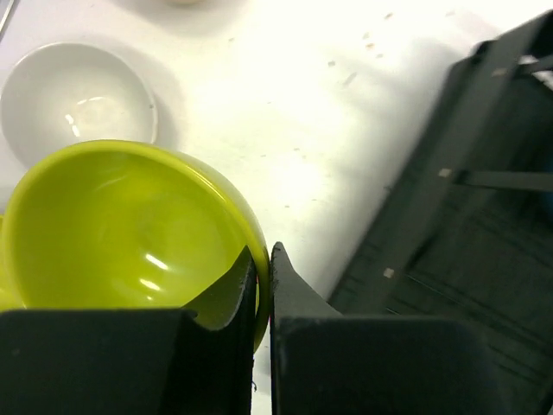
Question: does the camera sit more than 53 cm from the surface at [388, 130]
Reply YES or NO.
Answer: NO.

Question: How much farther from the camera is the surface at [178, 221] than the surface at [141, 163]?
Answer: About 2.5 cm.

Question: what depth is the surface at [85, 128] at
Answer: About 30.5 cm.

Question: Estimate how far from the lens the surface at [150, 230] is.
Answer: About 17.6 cm.

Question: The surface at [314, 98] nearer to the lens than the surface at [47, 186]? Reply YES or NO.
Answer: NO.

